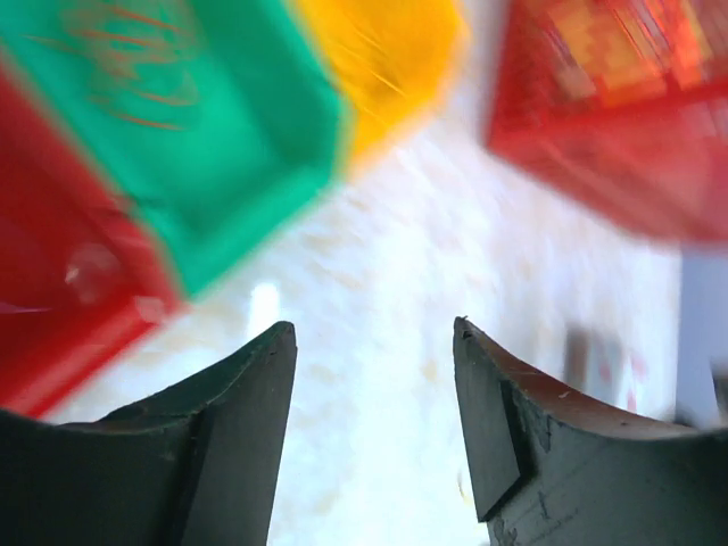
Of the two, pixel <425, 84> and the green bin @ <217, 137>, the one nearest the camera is the green bin @ <217, 137>.
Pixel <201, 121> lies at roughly 265 millimeters from the camera.
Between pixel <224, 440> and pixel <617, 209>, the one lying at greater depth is pixel <617, 209>.
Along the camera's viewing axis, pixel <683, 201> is 440 millimeters out.
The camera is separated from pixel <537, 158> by 414 millimeters.
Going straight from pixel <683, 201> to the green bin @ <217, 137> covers 441 millimeters.
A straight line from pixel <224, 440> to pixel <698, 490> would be 70 millimeters long.
